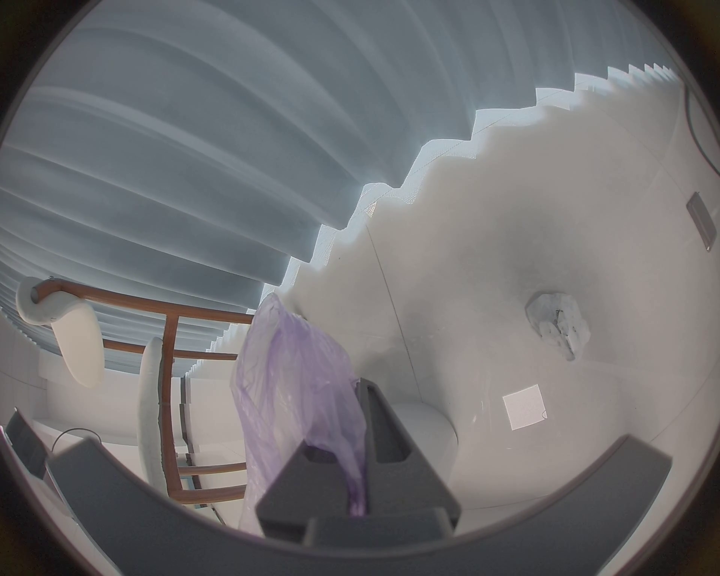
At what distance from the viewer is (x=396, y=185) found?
18.47 inches

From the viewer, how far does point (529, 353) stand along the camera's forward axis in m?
0.254

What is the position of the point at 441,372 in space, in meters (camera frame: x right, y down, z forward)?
(0.159, 0.164, 0.345)

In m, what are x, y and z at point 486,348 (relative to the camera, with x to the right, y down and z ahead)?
(0.227, 0.108, 0.304)

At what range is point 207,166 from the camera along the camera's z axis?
1.151 ft

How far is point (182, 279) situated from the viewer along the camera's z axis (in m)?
0.575

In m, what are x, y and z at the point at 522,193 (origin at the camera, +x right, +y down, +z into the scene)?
(0.337, -0.196, 0.306)

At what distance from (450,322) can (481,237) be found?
183 mm

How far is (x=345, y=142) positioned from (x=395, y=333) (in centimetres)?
43.6

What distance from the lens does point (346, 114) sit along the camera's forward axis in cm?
27.8

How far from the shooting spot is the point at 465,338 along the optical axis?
1.091 feet

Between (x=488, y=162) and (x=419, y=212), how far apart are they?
0.217 m

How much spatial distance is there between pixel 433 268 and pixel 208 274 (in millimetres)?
790

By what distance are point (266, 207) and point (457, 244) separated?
51.0 centimetres

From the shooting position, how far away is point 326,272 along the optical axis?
60.5 centimetres

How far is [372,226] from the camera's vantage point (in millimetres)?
533

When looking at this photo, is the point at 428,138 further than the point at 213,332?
No

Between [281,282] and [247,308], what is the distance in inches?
9.73

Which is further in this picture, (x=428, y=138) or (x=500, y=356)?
(x=428, y=138)

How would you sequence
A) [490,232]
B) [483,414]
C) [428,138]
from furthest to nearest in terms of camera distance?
[428,138]
[490,232]
[483,414]

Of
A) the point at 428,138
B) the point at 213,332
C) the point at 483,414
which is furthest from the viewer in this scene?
the point at 213,332

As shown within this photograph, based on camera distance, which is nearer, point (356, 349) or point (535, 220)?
point (535, 220)

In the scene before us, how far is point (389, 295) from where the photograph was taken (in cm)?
45.0
